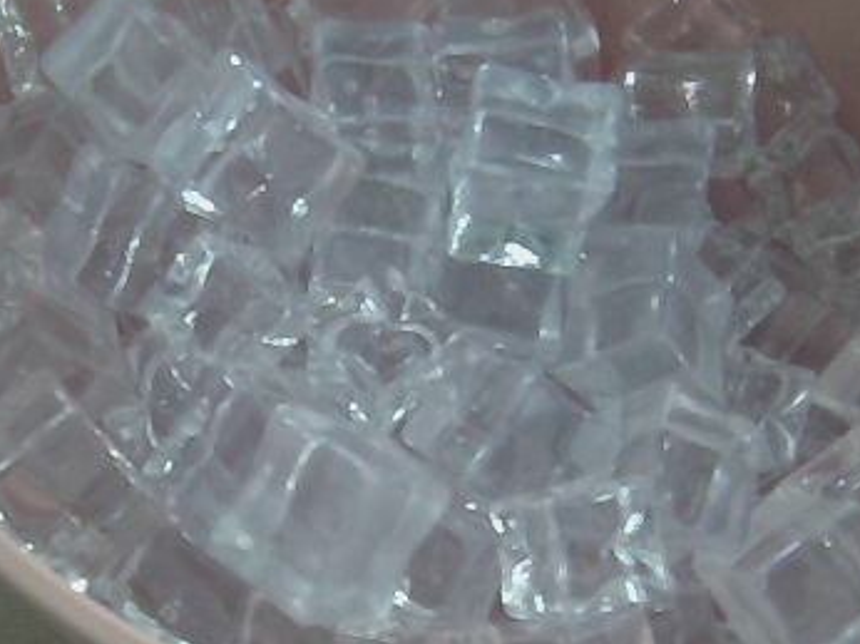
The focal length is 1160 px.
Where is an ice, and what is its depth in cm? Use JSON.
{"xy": [533, 160], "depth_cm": 19.2}
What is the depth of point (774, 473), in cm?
18.7
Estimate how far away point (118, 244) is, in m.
0.187
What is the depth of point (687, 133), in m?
0.205
